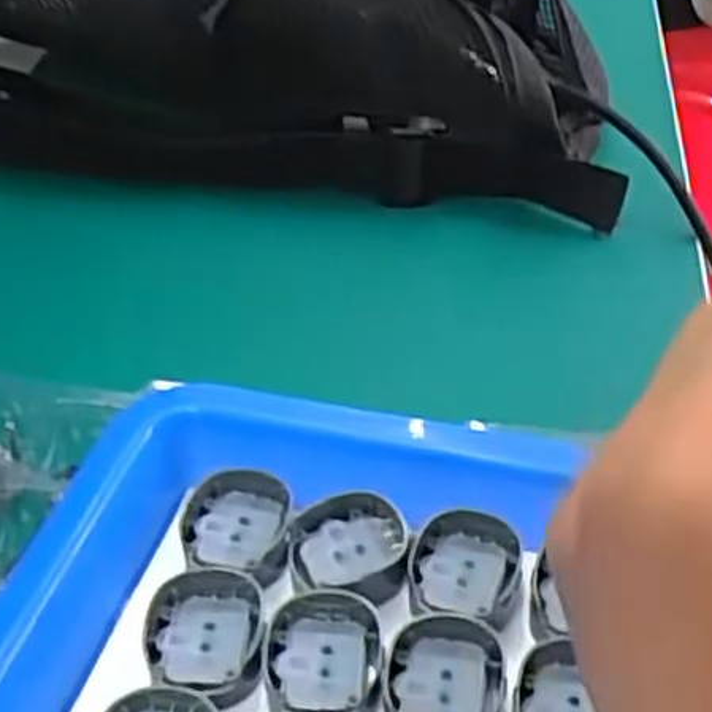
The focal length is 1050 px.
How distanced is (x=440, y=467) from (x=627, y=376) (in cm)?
18.5

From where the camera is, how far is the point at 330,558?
25.0 cm

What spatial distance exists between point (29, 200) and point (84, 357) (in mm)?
65

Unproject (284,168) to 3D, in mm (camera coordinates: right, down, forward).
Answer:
(-27, -73, 410)

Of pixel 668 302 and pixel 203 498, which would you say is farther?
pixel 668 302

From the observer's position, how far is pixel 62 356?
0.418 meters

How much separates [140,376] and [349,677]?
217 mm

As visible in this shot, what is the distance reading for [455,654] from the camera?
227 mm

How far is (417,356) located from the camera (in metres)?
0.418

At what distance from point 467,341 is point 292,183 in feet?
0.303

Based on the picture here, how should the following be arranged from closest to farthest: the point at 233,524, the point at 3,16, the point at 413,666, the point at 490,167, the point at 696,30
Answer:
the point at 413,666 < the point at 233,524 < the point at 490,167 < the point at 3,16 < the point at 696,30

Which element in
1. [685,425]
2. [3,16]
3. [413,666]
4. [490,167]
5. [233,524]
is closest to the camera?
[685,425]

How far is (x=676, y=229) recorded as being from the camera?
0.402 meters

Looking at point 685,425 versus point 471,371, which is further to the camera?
point 471,371

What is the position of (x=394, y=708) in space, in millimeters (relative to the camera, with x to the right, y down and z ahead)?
(8, 73, 221)

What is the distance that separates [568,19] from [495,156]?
3.21 inches

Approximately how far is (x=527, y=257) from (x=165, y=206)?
14.2 cm

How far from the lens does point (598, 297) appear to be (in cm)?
40.4

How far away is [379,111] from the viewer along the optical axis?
415 millimetres

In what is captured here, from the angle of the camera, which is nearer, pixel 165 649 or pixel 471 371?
pixel 165 649

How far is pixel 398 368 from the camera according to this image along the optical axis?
420 millimetres

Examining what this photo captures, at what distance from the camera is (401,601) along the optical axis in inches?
9.66

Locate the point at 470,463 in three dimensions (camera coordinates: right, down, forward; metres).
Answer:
(0.027, 0.026, 0.251)
